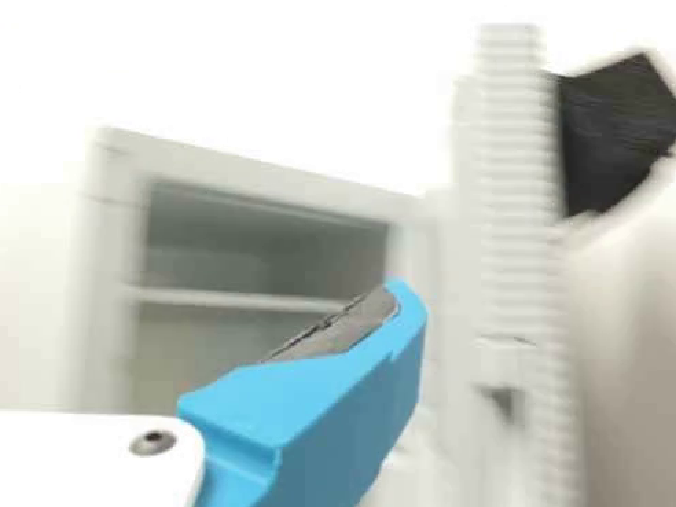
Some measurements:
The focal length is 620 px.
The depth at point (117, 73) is 46.6 centimetres.
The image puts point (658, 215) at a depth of 50.5 centimetres.
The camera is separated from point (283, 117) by 51.5 centimetres.
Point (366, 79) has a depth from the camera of 55.4 centimetres.
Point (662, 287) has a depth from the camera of 49.2 centimetres.
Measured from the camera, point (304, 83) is 52.8 centimetres away.
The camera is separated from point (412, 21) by 58.6 centimetres.
